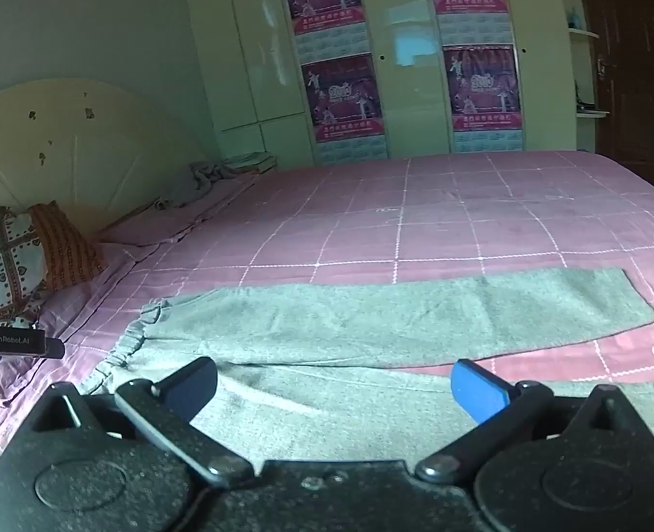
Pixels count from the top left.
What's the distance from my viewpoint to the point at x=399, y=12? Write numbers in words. Sixty inches.
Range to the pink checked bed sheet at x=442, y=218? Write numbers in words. Thirty-two inches.
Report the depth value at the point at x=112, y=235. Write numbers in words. Forty-four inches.
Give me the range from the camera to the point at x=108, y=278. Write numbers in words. Thirty-five inches.
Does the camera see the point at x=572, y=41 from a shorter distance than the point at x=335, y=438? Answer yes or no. No.
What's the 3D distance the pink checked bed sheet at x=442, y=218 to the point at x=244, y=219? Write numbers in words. Twenty-four inches.
